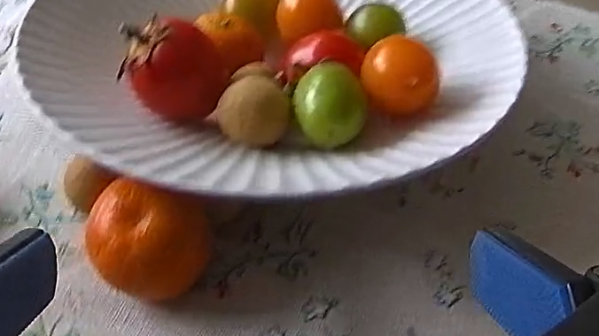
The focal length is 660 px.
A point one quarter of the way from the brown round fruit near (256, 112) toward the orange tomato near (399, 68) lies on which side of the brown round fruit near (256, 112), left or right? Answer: Right
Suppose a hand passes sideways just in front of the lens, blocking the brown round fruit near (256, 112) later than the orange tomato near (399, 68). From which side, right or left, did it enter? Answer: Right
